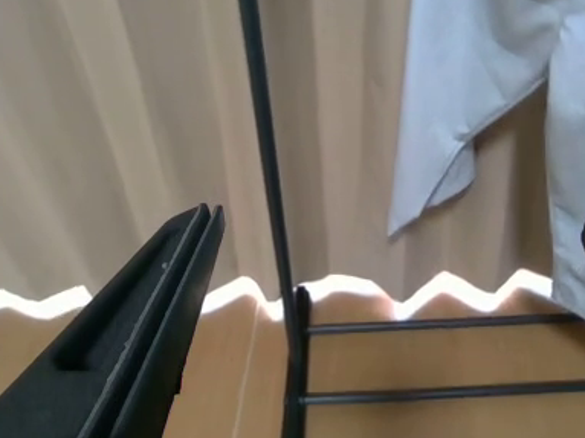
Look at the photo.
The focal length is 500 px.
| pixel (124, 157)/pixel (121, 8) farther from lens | pixel (124, 157) |
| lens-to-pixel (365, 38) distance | 79 cm |
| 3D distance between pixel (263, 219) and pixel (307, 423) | 38 cm |
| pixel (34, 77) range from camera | 87 cm |
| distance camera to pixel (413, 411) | 85 cm |
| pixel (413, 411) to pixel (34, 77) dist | 84 cm |
